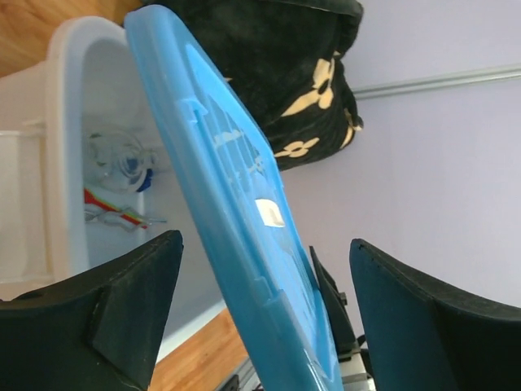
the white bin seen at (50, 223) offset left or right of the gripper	left 11 cm
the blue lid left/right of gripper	right
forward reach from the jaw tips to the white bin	1 cm
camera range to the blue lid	12 cm
